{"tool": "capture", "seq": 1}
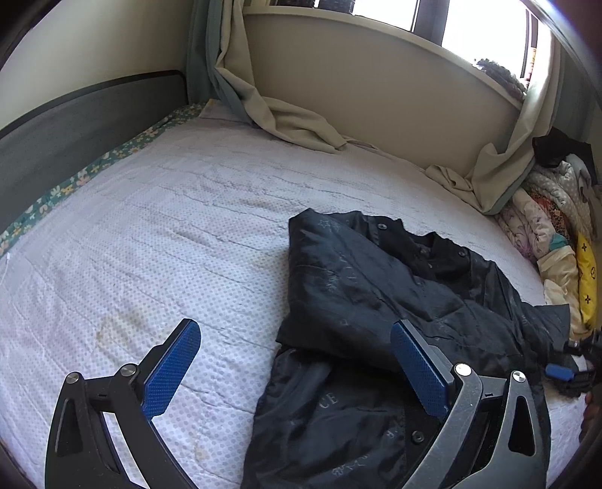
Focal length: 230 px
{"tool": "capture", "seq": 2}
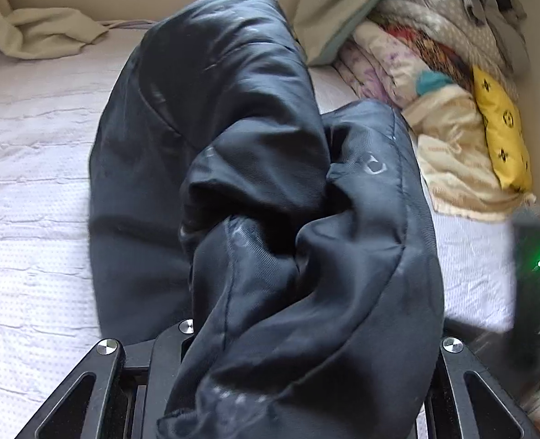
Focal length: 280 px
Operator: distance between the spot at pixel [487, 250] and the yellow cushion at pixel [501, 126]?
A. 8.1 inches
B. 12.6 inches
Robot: B
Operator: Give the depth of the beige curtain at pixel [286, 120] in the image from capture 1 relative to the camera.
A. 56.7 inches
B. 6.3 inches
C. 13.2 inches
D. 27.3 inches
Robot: D
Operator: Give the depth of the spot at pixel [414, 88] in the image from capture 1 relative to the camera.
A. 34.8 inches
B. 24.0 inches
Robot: B
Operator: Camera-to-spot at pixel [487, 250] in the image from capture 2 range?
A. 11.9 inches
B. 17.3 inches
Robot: B
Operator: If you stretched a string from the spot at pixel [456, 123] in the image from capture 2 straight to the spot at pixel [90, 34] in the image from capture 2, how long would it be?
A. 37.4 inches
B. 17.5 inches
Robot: A
